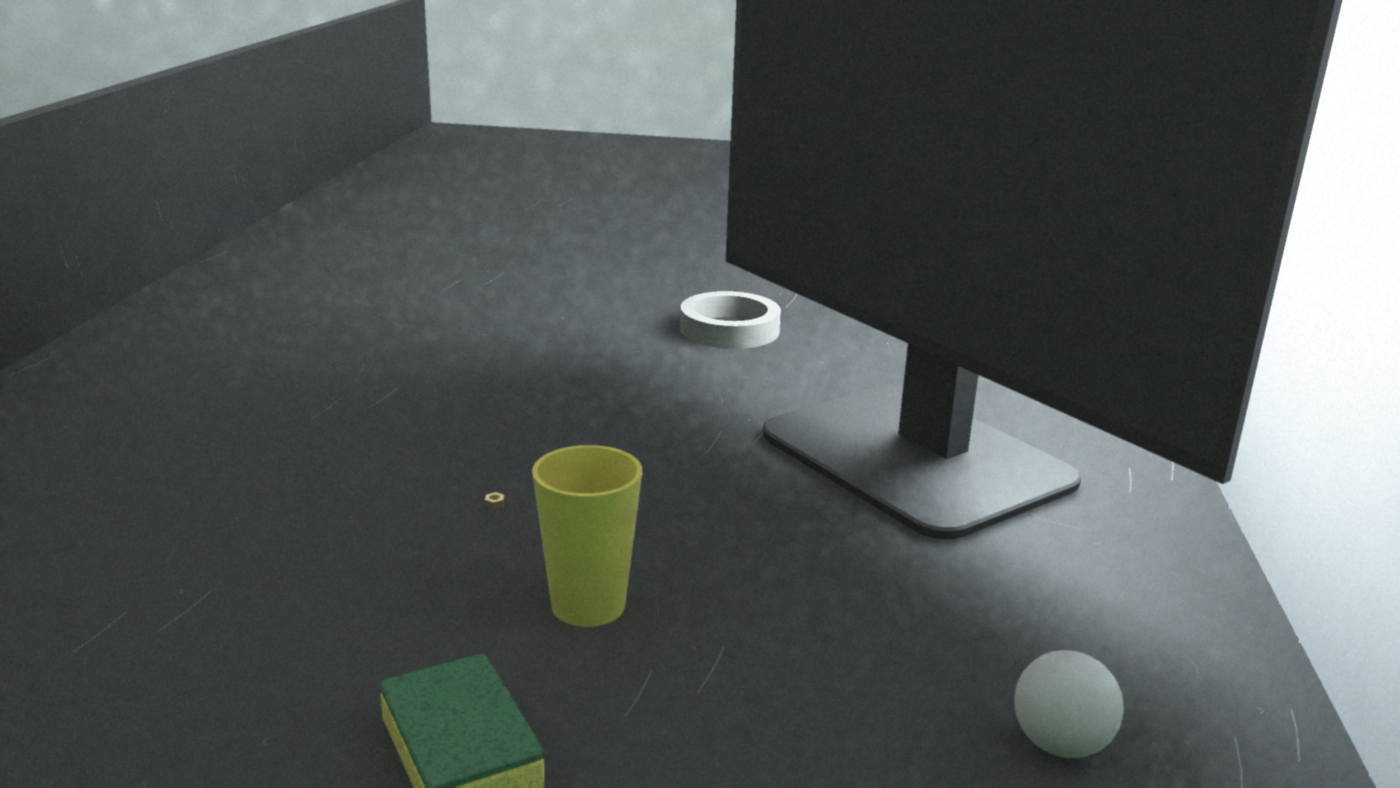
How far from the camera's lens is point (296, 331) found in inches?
47.54

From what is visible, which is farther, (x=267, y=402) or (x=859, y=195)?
(x=267, y=402)

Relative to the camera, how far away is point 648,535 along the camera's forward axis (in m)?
0.871

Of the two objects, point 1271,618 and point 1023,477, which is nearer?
point 1271,618

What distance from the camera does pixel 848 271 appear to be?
1.005 m

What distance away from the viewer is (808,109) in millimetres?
1003

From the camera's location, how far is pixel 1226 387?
2.447 feet

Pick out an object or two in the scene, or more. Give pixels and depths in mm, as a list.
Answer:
- monitor [1024,222]: 845 mm
- cup [587,529]: 730 mm

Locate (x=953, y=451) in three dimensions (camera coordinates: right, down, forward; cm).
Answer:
(20.2, 4.6, 97.5)

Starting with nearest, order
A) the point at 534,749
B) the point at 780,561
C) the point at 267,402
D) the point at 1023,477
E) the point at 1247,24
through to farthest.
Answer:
the point at 534,749
the point at 1247,24
the point at 780,561
the point at 1023,477
the point at 267,402

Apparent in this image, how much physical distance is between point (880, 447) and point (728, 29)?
3088mm

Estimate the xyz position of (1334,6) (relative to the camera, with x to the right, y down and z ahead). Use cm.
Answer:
(33.5, -20.5, 64.7)

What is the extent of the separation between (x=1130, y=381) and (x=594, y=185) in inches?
43.00

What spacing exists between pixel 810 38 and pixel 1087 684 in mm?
566

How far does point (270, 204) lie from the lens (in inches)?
62.00

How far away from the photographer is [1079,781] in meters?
0.652

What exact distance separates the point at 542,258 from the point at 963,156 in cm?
67.9

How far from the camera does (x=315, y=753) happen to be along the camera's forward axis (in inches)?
25.72
